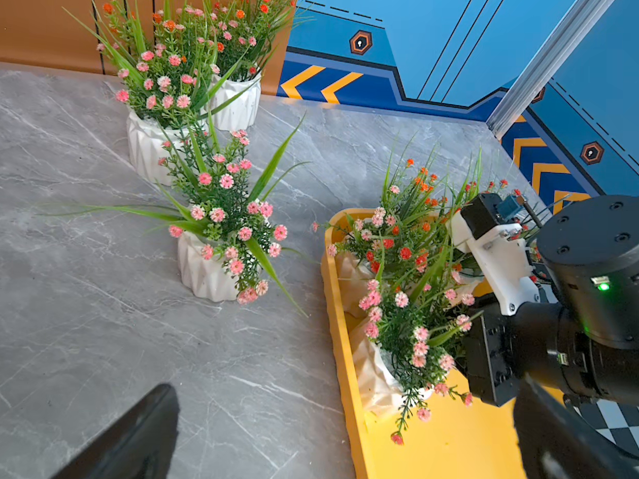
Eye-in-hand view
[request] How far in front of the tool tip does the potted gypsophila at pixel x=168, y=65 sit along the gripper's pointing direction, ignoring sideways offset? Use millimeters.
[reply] Along the tool axis, the potted gypsophila at pixel x=168, y=65 sits beyond the tool tip by 303 mm.
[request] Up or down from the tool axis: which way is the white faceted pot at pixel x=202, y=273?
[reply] To aim directly at the white faceted pot at pixel x=202, y=273, the end effector must shift, in its own frame, down.
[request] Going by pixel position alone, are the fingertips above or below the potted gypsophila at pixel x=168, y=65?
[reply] In the photo, the fingertips are below the potted gypsophila at pixel x=168, y=65.
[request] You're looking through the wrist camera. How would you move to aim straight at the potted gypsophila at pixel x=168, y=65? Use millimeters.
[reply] Pointing the fingers straight at the potted gypsophila at pixel x=168, y=65 calls for a shift of 178 mm left and 48 mm up.
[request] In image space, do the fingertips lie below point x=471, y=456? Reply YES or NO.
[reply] NO.
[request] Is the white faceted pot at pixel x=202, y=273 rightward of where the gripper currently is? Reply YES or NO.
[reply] NO.
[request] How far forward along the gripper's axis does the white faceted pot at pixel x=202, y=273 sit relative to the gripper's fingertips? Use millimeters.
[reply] Along the tool axis, the white faceted pot at pixel x=202, y=273 sits beyond the tool tip by 210 mm.
